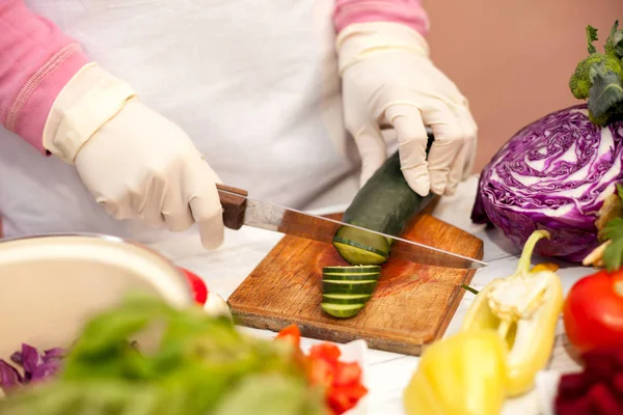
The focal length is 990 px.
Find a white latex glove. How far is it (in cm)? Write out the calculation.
Position in the image: (133, 156)
Edges: (60, 93), (222, 237)
Apparent size = √((222 − 60)² + (237 − 93)²) = 217 px
Actual size ≈ 17.4 cm
Depth = focal length × actual size / apparent size = 990 × 17.4 / 217 = 79.4 cm
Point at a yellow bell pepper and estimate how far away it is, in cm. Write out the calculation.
Position in the image: (521, 315)
Edges: (515, 394), (534, 232)
Apparent size = √((534 − 515)² + (394 − 232)²) = 163 px
Actual size ≈ 11.0 cm
Depth = focal length × actual size / apparent size = 990 × 11.0 / 163 = 66.8 cm
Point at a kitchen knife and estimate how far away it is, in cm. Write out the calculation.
Position in the image: (324, 228)
Edges: (222, 203), (484, 266)
Apparent size = √((484 − 222)² + (266 − 203)²) = 269 px
Actual size ≈ 22.2 cm
Depth = focal length × actual size / apparent size = 990 × 22.2 / 269 = 81.7 cm
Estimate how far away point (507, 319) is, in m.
0.665
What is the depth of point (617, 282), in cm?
64.9
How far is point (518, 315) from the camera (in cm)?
66.4
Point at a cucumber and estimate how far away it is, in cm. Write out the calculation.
Position in the image: (378, 214)
Edges: (349, 263), (429, 136)
Apparent size = √((429 − 349)² + (263 − 136)²) = 150 px
Actual size ≈ 12.7 cm
Depth = focal length × actual size / apparent size = 990 × 12.7 / 150 = 83.8 cm
